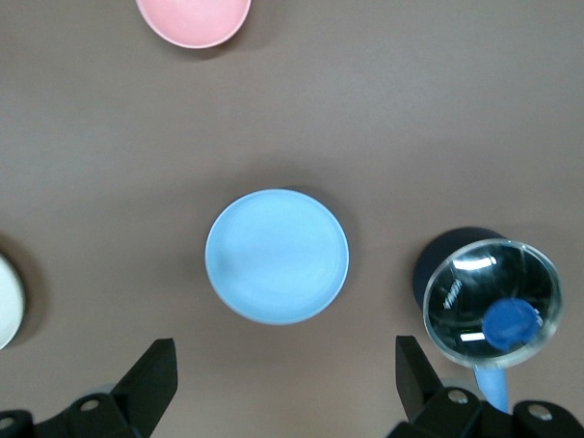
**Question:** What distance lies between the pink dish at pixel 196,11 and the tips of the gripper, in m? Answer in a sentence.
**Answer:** Right now, the pink dish at pixel 196,11 is 0.446 meters from the gripper tips.

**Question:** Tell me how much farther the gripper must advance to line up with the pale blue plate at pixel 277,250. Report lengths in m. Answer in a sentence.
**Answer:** The forward distance from the fingertips along the approach axis to the pale blue plate at pixel 277,250 is 0.368 meters.

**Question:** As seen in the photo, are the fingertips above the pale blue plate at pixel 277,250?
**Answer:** No.

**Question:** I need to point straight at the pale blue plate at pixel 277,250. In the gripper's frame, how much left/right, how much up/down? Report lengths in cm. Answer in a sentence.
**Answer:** The gripper should go 3.4 centimeters to the left and 4.3 centimeters down.

